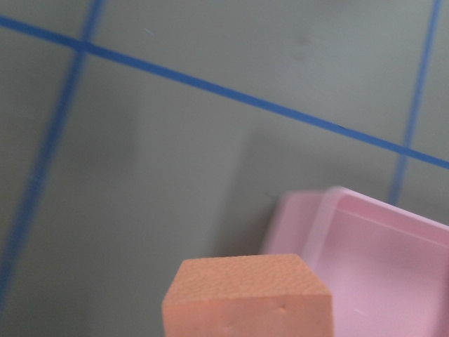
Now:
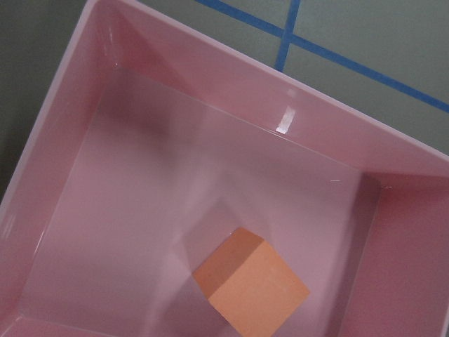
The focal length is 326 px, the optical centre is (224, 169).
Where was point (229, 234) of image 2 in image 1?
hidden
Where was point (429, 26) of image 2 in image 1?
out of view
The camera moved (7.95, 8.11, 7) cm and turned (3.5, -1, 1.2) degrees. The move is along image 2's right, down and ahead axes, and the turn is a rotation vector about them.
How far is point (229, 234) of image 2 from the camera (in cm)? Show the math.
In image 1: hidden, so can't triangulate
Estimated depth ~ 31.0 cm
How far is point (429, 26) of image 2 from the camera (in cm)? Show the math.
In image 1: out of view, so can't triangulate
Estimated depth ~ 38.7 cm
